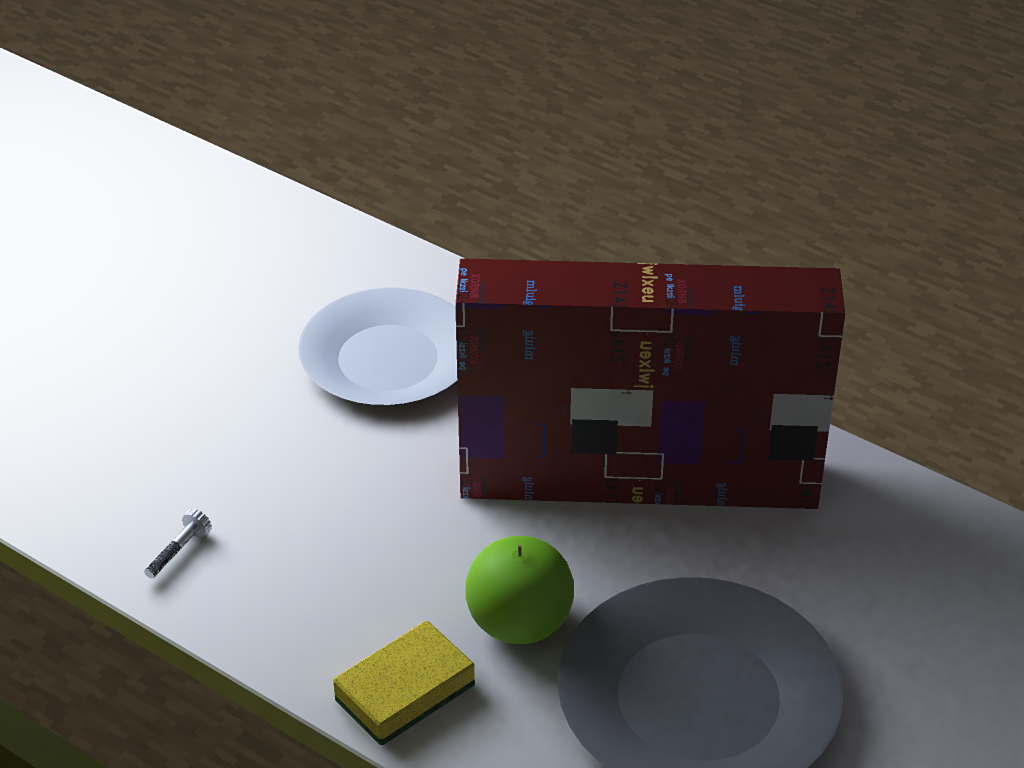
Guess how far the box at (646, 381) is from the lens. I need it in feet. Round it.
5 ft or so.

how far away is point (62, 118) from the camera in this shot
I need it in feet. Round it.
The camera is 7 ft from point (62, 118).

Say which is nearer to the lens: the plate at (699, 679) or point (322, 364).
The plate at (699, 679) is closer.

